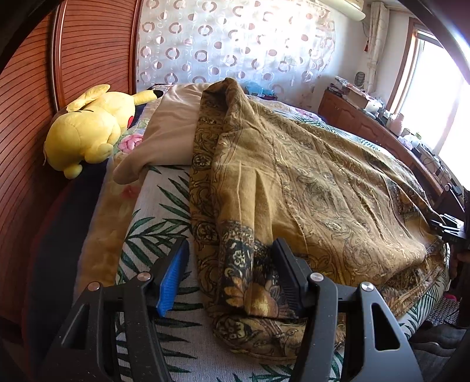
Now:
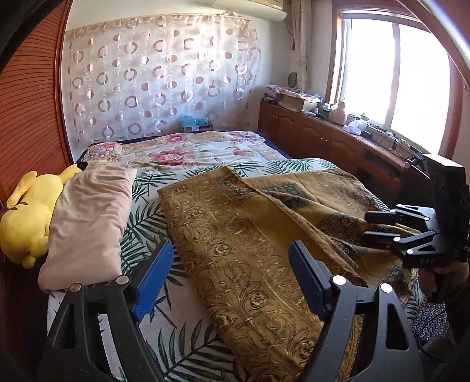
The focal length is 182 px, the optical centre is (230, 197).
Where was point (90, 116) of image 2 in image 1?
[155, 60]
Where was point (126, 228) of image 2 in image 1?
hidden
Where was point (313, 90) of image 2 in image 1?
[377, 94]
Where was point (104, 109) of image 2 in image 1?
[172, 57]
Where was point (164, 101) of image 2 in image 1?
[234, 63]
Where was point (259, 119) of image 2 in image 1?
[320, 106]
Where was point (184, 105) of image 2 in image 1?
[253, 72]
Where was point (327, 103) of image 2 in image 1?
[388, 111]
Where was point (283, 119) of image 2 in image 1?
[344, 112]
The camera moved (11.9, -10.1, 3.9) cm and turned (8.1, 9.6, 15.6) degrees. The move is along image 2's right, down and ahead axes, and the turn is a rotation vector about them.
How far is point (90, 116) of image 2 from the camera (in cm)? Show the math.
Match in image 1: (155, 60)
Lens distortion: too large to triangulate
Depth by eye ≈ 132.9 cm
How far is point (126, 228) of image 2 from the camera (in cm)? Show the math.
Match in image 1: hidden, so can't triangulate
Depth by eye ≈ 22.3 cm
